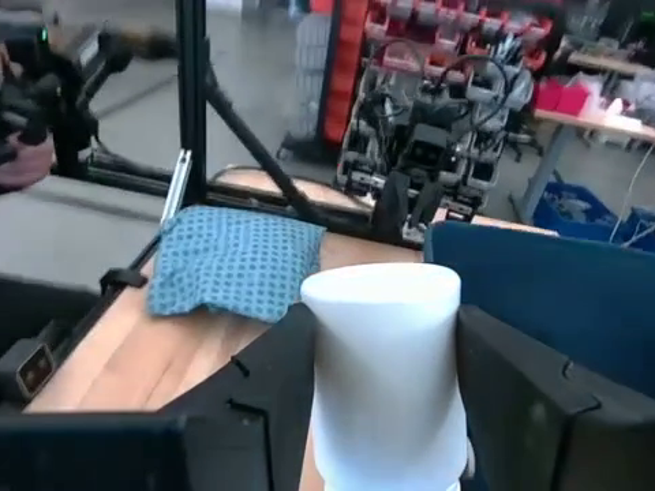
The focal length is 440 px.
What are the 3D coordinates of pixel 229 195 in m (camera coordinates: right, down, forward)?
(-0.183, -0.094, 0.837)

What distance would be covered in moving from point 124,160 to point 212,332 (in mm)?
476

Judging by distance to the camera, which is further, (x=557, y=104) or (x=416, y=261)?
(x=557, y=104)

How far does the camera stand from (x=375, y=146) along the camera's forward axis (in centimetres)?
57.3

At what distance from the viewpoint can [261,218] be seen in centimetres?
71.6

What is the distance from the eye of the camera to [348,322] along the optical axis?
95mm

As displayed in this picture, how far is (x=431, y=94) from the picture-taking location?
0.553m

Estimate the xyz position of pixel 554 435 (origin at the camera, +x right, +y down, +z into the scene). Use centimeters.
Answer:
(3.2, 2.7, 6.1)

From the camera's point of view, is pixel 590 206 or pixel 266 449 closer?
pixel 266 449

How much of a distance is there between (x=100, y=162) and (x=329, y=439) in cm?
89.3

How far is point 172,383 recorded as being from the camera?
51.0 cm

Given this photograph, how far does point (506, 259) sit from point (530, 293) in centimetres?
4.3

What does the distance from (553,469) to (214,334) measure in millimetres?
552

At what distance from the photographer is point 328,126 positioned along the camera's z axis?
2596 millimetres

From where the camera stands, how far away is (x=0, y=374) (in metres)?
0.437

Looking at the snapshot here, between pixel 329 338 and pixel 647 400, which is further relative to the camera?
pixel 329 338

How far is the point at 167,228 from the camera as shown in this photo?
0.684 m

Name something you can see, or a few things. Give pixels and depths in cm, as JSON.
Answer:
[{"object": "upright white cylinder", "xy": [386, 368], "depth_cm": 9.4}]
